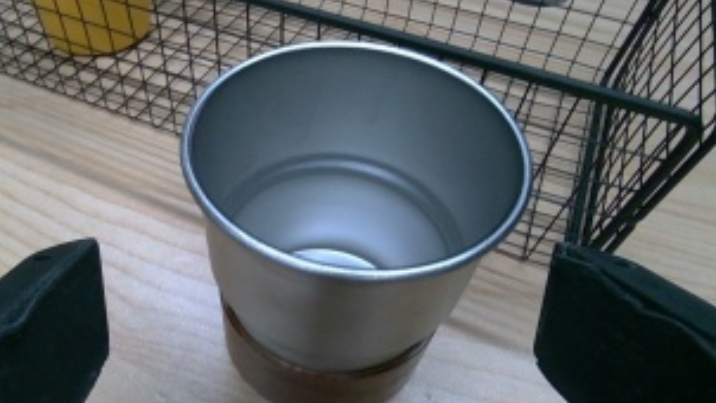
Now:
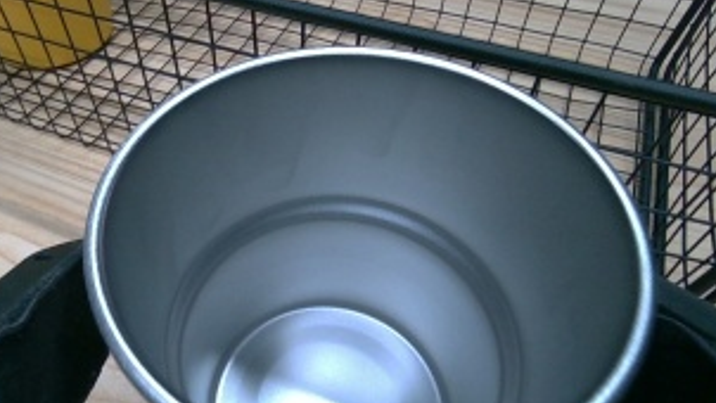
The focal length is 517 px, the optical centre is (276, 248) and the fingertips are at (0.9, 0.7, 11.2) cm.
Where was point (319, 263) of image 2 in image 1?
[320, 209]
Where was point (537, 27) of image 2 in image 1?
[510, 41]
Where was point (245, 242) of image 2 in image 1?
[267, 187]
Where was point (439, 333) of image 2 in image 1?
[407, 260]
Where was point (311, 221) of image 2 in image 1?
[316, 174]
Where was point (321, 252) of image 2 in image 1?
[322, 200]
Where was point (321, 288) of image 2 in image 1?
[319, 231]
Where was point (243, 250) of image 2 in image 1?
[264, 192]
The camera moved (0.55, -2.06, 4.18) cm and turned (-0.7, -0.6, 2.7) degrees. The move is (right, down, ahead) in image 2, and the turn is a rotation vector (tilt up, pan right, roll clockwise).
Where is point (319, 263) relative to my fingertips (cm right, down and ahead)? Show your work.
Match in image 1: (320, 209)
Lens distortion: small
With the camera's turn undone = (320, 209) rotated by (0.7, 0.6, -2.7) degrees = (323, 200)
Shift in y = 200 − 263 = -63 px
Pixels from centre = 200 − 248 = -48 px
Depth = (focal length × move down − pixels from centre × move ahead) / shift = (517 × (-2.06) − (-48) × 4.18) / (-63) = (-1065.02 − (-200.64)) / (-63) = -864.38 / (-63) = 13.7 cm
Right of the camera = (x − centre x) × depth / focal length = (319 − 276) × 13.7 / 517 = 1.1 cm
Down from the camera = (y − centre y) × depth / focal length = (263 − 248) × 13.7 / 517 = 0.4 cm
From the fingertips = (right, down, depth) − fingertips = (1.1, 0.4, 13.7) − (0.9, 0.7, 11.2) = (0.2, -0.3, 2.5) cm
Between the fingers? no
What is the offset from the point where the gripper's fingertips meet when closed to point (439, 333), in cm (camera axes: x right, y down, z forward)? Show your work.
Match in image 1: (407, 260)
Lens distortion: small
With the camera's turn undone = (407, 260) rotated by (0.7, 0.6, -2.7) degrees = (413, 247)
Shift in y = 247 − 333 = -86 px
Pixels from centre = 247 − 248 = -1 px
Depth = (focal length × move down − pixels from centre × move ahead) / shift = (517 × (-2.06) − (-1) × 4.18) / (-86) = (-1065.02 − (-4.18)) / (-86) = -1060.84 / (-86) = 12.3 cm
Right of the camera = (x − centre x) × depth / focal length = (439 − 276) × 12.3 / 517 = 3.9 cm
Down from the camera = (y − centre y) × depth / focal length = (333 − 248) × 12.3 / 517 = 2.0 cm
From the fingertips = (right, down, depth) − fingertips = (3.9, 2.0, 12.3) − (0.9, 0.7, 11.2) = (3.0, 1.3, 1.1) cm
Between the fingers? maybe
